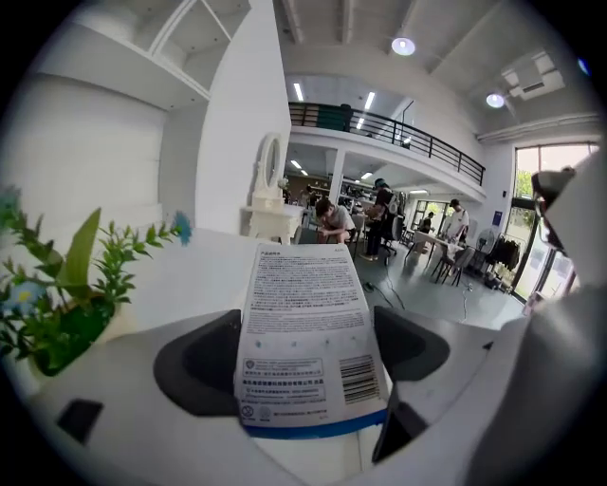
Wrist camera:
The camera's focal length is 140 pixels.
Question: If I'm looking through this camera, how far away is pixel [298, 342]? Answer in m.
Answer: 0.078 m

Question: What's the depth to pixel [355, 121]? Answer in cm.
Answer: 331.4 cm

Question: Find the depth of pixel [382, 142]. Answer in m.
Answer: 3.185 m

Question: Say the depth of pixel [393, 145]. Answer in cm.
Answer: 316.5 cm

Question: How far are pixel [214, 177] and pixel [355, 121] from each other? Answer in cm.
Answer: 444.5 cm

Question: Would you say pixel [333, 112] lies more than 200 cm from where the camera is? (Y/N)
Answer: Y

